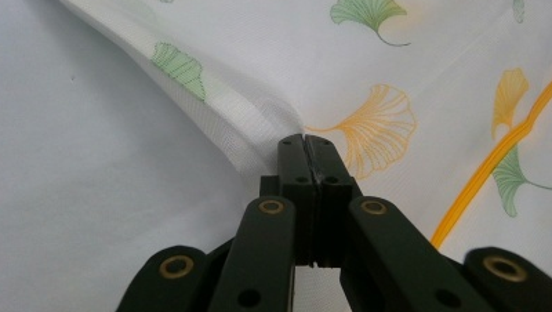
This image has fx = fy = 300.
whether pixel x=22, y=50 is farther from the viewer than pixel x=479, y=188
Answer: No
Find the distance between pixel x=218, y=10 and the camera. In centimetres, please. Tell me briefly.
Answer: Roughly 15.9 centimetres from the viewpoint.
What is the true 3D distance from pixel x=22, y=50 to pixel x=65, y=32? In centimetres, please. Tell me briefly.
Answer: Straight line: 1.8 centimetres.
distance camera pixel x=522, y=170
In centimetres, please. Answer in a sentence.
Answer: The camera is 19.7 centimetres from pixel x=522, y=170.
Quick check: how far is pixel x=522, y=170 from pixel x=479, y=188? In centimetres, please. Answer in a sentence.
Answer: That's roughly 4.5 centimetres.
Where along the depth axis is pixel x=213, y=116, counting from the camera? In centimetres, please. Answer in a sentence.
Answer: It's 11.6 centimetres away.
